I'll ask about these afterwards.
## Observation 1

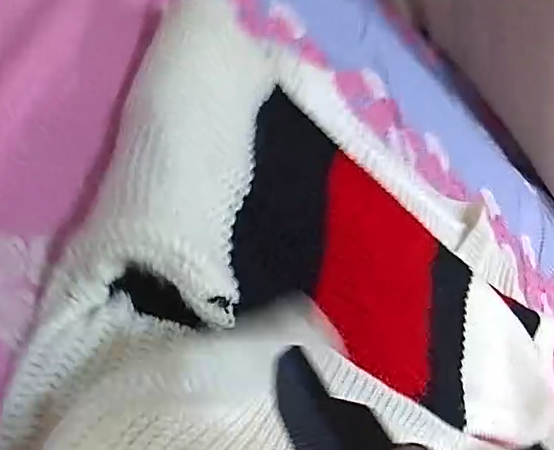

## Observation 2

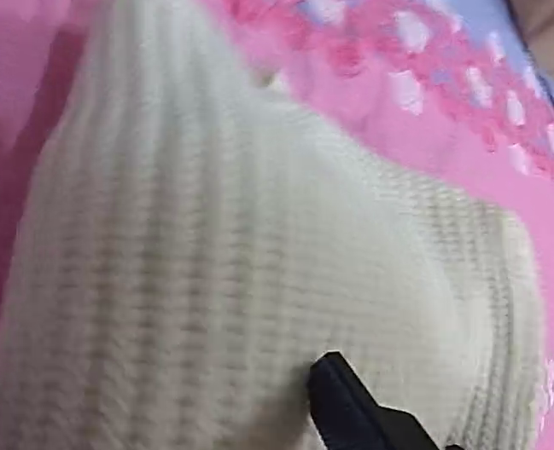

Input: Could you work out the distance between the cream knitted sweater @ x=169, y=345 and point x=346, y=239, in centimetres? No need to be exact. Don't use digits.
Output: Six centimetres
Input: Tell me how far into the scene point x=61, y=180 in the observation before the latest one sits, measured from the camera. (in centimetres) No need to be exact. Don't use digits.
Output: Twenty-two centimetres
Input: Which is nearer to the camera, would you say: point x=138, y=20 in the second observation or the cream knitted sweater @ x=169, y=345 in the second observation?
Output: The cream knitted sweater @ x=169, y=345 in the second observation
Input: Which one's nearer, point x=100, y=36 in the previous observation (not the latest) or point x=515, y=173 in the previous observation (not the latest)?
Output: Point x=100, y=36 in the previous observation (not the latest)
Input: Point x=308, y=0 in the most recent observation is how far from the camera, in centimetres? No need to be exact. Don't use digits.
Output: Twenty-nine centimetres
